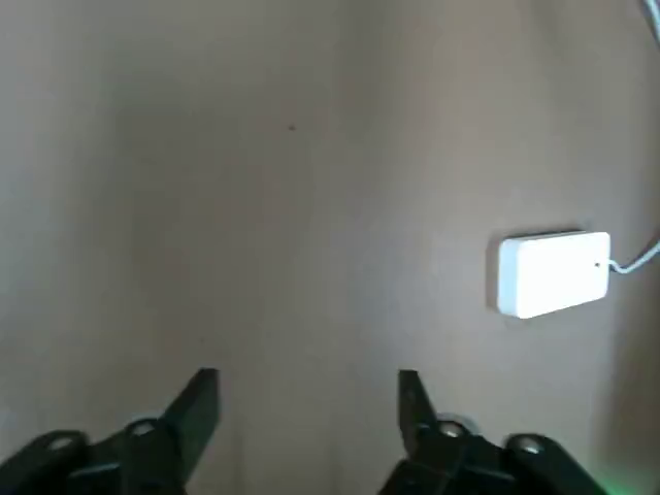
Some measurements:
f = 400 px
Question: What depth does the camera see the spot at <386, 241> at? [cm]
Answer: 36.3cm

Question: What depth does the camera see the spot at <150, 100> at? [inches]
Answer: 10.1in

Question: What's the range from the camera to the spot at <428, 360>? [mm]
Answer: 405mm

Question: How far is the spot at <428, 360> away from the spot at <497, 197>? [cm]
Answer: 19.2cm

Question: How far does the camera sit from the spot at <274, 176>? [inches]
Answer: 11.9in

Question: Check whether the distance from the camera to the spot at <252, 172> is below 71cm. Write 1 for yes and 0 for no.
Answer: 1

